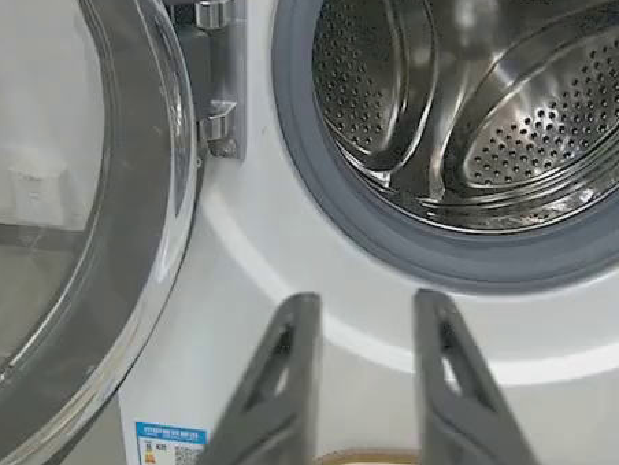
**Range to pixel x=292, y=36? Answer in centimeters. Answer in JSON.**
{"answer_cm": 47.7}

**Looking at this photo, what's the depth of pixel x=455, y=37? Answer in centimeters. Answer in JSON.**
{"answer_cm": 80.6}

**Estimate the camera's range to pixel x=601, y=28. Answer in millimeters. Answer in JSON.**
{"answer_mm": 759}

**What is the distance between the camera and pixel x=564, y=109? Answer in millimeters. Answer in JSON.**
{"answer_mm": 802}

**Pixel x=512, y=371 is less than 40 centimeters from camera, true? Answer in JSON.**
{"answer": false}

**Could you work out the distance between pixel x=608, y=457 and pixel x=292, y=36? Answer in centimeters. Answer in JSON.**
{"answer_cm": 44.0}

